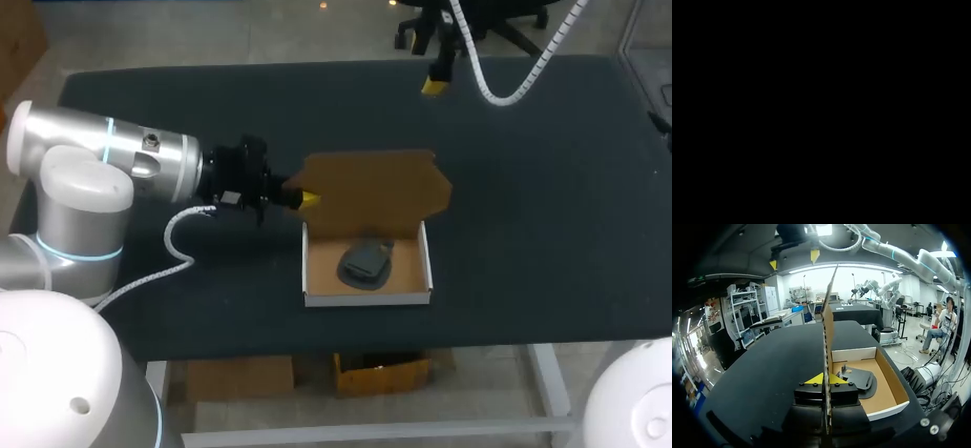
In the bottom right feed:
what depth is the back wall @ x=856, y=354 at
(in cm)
28.9 cm
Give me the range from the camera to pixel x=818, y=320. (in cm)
375.8 cm
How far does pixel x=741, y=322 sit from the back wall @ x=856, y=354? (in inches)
117.1 in
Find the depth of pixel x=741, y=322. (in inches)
76.8 in
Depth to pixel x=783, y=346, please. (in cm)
46.0 cm
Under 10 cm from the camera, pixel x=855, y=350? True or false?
false
